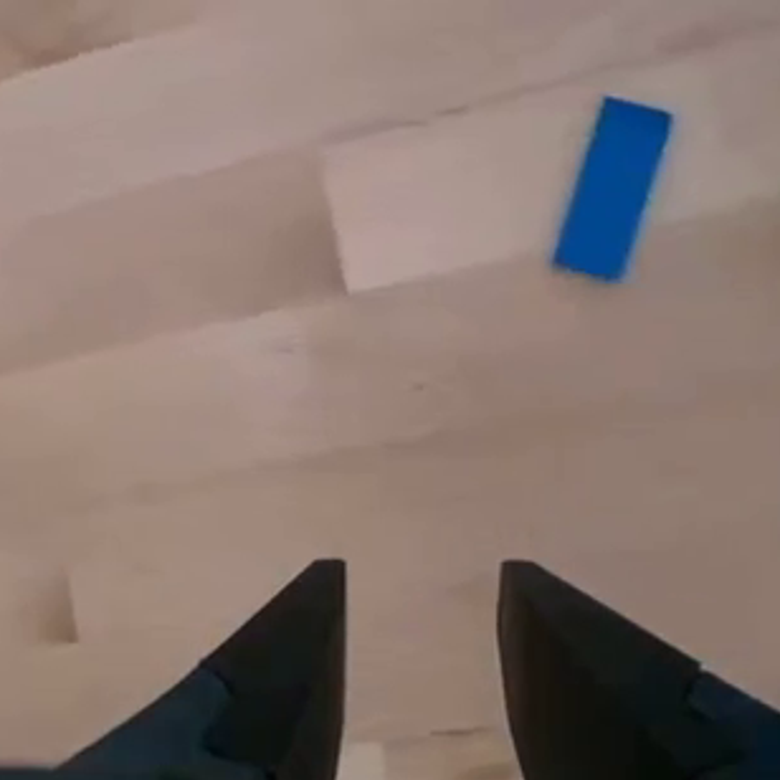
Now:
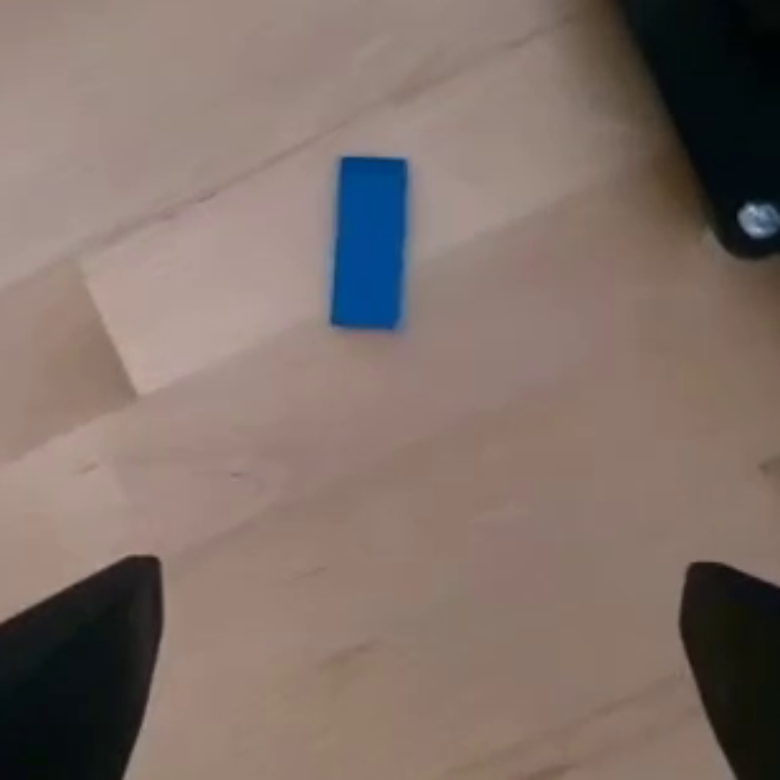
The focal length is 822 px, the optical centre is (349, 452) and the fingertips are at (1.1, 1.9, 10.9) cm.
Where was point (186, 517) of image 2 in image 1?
[360, 418]
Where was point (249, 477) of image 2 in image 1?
[429, 393]
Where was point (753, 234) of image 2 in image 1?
out of view
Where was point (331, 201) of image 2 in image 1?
[583, 140]
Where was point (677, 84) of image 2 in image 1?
out of view
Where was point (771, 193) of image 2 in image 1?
out of view
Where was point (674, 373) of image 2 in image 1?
out of view
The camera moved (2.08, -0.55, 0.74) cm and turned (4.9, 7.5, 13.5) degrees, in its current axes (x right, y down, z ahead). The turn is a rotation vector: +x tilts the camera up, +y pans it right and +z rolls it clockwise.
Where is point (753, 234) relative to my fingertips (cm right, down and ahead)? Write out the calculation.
In image 1: out of view, so can't triangulate
Depth by eye: about 20.8 cm
Right of the camera = (x - centre x) * depth / focal length = (753 - 349) * 20.8 / 822 = 10.2 cm
Down from the camera = (y - centre y) * depth / focal length = (234 - 452) * 20.8 / 822 = -5.5 cm
Offset = (right, down, depth) - fingertips = (10.2, -5.5, 20.8) - (1.1, 1.9, 10.9) = (9.1, -7.4, 9.9) cm
Would closing now pinch that exact spot? no
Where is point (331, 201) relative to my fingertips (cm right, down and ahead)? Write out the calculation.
In image 1: (583, 140)
Lens distortion: small
Without the rotation = (583, 140) rotated by (-4.9, -7.5, -13.5) degrees = (400, 193)
Disparity in x = 400 - 331 = 69 px
Pixels from centre = 400 - 349 = 51 px
Depth = (focal length * move right - pixels from centre * move ahead) / disparity = (822 * 2.08 - 51 * 0.74) / 69 = (1709.76 - 37.74) / 69 = 1672.02 / 69 = 24.2 cm
Right of the camera = (x - centre x) * depth / focal length = (331 - 349) * 24.2 / 822 = -0.5 cm
Down from the camera = (y - centre y) * depth / focal length = (201 - 452) * 24.2 / 822 = -7.4 cm
Offset = (right, down, depth) - fingertips = (-0.5, -7.4, 24.2) - (1.1, 1.9, 10.9) = (-1.6, -9.3, 13.3) cm
Would closing now pinch that exact spot? no
